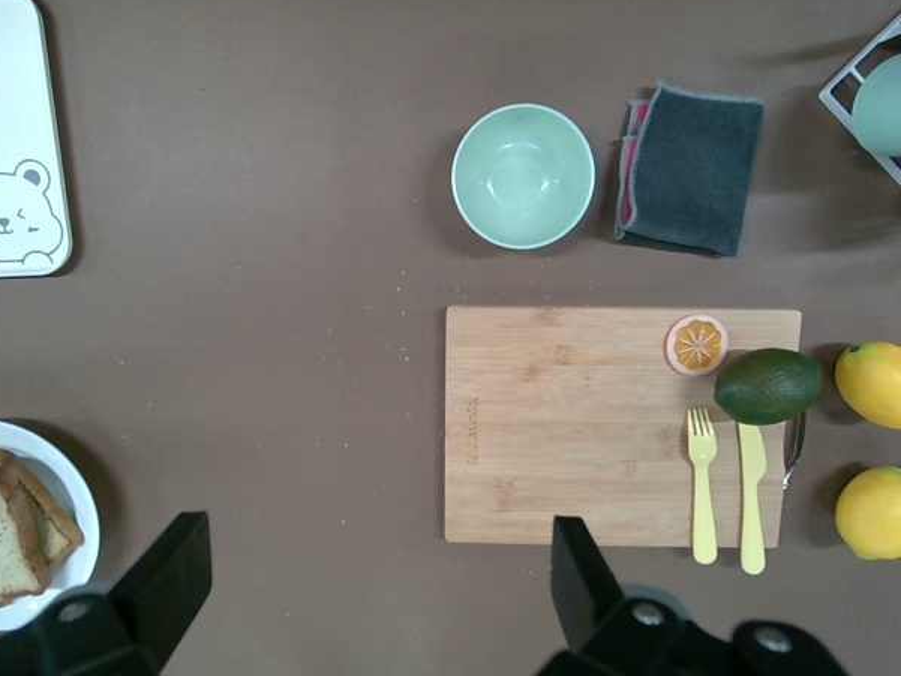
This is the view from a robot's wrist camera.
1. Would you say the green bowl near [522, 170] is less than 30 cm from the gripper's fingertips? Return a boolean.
false
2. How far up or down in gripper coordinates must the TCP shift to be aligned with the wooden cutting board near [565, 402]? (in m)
Shift 0.066 m down.
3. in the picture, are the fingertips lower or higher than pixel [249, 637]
In the picture, the fingertips appear higher than pixel [249, 637].
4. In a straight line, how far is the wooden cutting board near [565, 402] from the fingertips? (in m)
My estimate: 0.419 m.
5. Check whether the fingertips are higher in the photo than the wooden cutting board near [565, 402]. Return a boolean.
False.
